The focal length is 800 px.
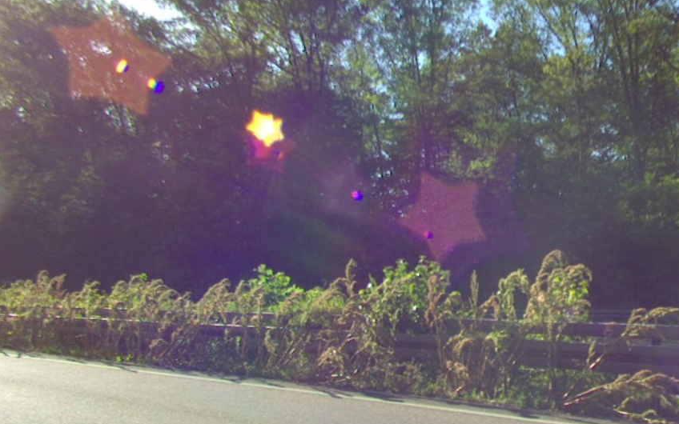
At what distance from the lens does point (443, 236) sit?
136 ft

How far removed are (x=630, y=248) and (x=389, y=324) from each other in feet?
88.8

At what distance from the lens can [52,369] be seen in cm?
1507

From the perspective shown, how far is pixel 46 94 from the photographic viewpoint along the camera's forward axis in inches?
2764

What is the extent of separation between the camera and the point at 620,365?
8.09 metres

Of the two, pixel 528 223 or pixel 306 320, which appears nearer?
pixel 306 320

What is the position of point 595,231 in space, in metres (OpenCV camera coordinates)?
(11.44, 0.80, 34.59)

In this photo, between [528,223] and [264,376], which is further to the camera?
[528,223]

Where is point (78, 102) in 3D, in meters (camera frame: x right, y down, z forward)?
(-21.01, -8.67, 72.79)

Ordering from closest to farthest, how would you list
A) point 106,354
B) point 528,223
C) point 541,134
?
point 106,354 → point 541,134 → point 528,223

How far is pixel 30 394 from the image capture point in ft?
38.5

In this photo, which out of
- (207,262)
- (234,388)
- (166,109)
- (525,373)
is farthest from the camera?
(166,109)

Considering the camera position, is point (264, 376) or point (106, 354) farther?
point (106, 354)

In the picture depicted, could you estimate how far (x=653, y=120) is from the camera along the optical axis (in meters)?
47.7

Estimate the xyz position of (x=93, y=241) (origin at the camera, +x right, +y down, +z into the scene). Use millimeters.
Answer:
(-16243, 2033, 58640)

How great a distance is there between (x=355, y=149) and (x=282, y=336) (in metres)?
42.3

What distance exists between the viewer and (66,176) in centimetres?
6791

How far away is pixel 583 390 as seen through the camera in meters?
8.94

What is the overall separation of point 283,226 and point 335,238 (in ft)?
14.5

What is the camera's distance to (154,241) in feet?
183

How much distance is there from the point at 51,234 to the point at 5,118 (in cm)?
2369

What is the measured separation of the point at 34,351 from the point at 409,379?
11216 millimetres

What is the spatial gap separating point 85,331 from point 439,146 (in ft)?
174
